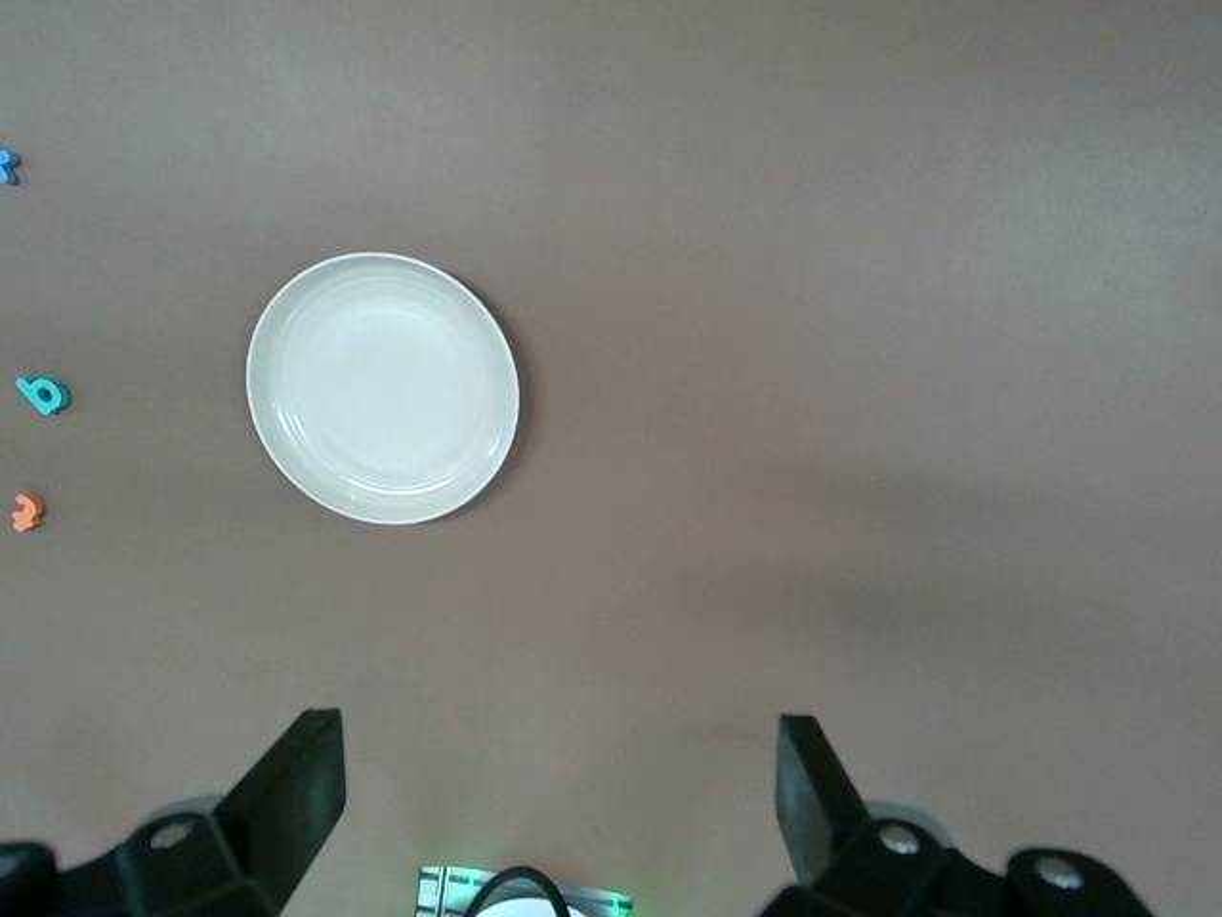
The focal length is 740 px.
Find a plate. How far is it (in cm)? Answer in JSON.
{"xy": [379, 363], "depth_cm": 54.6}
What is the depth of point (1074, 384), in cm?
54.1
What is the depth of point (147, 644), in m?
0.619
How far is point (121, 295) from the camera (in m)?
0.543
